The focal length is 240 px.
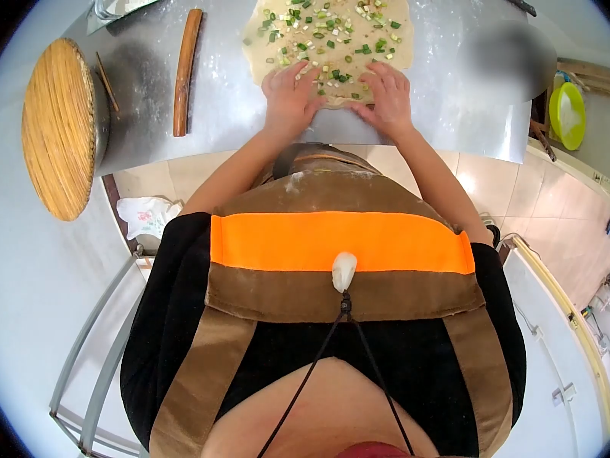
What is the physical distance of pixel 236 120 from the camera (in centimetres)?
42.8

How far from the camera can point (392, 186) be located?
0.222 meters

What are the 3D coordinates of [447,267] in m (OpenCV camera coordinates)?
(0.125, 0.034, 0.178)

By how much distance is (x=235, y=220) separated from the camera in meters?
0.198

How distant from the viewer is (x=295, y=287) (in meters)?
0.173

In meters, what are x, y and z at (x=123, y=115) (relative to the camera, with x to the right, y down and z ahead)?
(-0.463, -0.286, 0.409)

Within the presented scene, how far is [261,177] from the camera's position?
33.6 cm

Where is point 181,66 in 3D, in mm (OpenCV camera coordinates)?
(-251, -323, 336)

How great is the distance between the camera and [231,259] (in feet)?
0.579

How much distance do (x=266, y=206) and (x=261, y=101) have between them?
1.028 ft

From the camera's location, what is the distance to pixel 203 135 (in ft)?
1.453

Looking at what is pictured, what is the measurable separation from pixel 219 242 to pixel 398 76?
1.193 feet

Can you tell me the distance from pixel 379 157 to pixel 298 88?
971 mm

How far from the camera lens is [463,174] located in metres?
1.215

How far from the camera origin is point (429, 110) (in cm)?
39.2

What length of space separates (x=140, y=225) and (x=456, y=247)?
1887 millimetres
